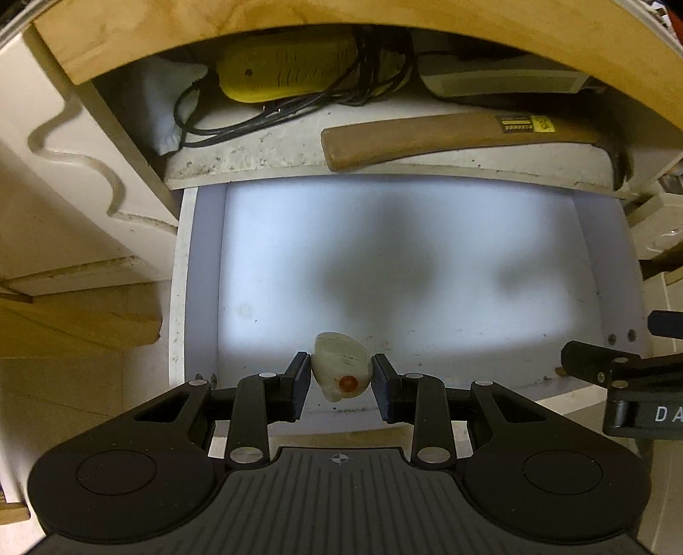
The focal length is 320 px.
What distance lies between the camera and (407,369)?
25.7 cm

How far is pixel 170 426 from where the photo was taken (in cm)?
6.6

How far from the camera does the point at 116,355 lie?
1.164 feet

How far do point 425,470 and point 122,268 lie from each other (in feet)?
1.301

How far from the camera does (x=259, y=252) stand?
10.96 inches

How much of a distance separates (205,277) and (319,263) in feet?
0.325

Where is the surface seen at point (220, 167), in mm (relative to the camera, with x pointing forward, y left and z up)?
(205, 85, 87)

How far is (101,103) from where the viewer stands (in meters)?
0.114

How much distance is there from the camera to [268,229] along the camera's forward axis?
284mm

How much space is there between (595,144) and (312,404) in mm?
377

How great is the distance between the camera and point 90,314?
24.3 cm

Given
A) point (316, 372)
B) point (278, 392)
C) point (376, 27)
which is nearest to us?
point (278, 392)

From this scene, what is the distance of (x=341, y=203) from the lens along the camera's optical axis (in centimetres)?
29.3

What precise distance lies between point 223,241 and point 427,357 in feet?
0.686

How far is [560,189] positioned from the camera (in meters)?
0.309

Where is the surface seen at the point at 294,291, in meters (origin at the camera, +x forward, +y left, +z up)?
(0.271, 0.038, -0.002)

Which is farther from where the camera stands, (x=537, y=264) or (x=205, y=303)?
(x=537, y=264)

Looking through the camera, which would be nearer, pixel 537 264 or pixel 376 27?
pixel 376 27

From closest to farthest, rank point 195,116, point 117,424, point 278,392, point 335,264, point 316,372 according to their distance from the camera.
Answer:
point 117,424
point 278,392
point 316,372
point 195,116
point 335,264

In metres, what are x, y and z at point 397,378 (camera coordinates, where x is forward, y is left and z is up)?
(0.109, -0.021, -0.032)

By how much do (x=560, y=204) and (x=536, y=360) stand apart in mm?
191

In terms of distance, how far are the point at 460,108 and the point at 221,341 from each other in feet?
0.948

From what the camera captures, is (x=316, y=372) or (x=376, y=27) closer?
(x=316, y=372)
